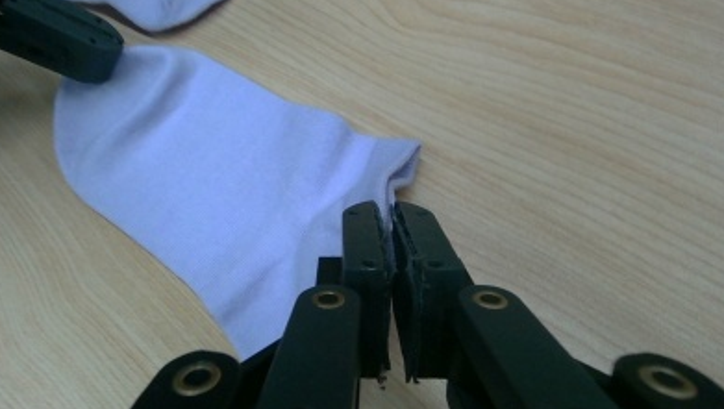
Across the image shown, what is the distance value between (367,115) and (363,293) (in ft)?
0.330

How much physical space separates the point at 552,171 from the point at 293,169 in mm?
92

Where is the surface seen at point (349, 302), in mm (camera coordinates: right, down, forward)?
(-2, 17, 69)

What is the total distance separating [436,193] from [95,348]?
128 millimetres

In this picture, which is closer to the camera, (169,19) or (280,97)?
(280,97)

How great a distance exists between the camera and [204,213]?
0.473 feet

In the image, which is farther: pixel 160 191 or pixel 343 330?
pixel 160 191

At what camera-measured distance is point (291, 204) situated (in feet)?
0.441

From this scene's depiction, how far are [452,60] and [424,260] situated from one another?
121 mm

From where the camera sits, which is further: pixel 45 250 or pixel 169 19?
pixel 169 19

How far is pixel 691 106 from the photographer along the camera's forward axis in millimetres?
151

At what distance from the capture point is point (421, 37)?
0.180m

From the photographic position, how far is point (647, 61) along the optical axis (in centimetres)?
16.2

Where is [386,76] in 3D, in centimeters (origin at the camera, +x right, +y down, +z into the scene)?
(1.0, -5.4, 17.2)

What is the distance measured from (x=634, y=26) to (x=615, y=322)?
4.97 inches

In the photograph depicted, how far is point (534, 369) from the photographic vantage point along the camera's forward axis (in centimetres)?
5.4

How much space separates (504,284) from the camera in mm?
128

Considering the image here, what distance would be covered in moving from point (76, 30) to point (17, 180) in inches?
2.72

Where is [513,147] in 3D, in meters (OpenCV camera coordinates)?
(0.056, -0.021, 0.150)

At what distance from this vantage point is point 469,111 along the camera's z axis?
0.522 feet

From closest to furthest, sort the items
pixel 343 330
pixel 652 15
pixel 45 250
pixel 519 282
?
pixel 343 330
pixel 519 282
pixel 45 250
pixel 652 15

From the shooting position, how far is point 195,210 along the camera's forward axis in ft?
0.481

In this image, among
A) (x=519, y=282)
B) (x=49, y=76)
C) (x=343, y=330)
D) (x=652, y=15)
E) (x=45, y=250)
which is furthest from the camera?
(x=49, y=76)
